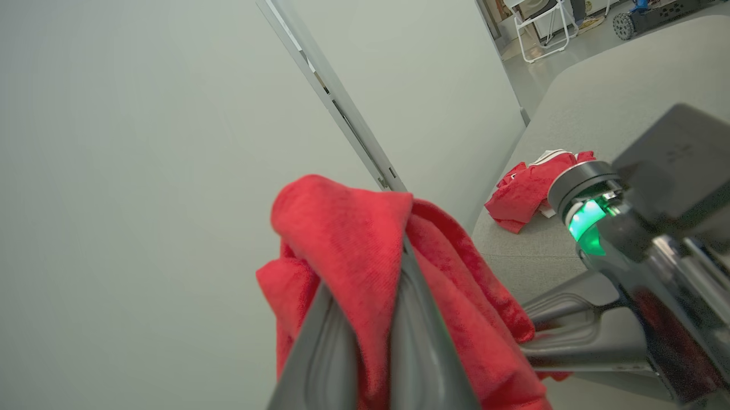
[request] Which is closer to the camera if you compare pixel x=266, y=126 and pixel x=164, y=252?
[reply] Pixel x=164, y=252.
[request] Pixel x=207, y=352 or pixel x=126, y=95, which one's closer?
[reply] Pixel x=126, y=95.
[request] Tell me how far into the scene pixel x=174, y=276 sits, measured from the camera. Measure in cm.
[reply] 49cm.
[request] How far does pixel x=649, y=94 sit from pixel x=266, y=126, in cm?
[reply] 86cm.
[request] I want to know how far pixel x=165, y=91 is from the camera. Measure in cm.
[reply] 49cm.
[request] What is the depth value of pixel x=649, y=94, in cm?
[reply] 59cm.
[request] Report the point-to-point distance between pixel x=165, y=91 and pixel x=207, y=352. Measure in cm.
[reply] 50cm.
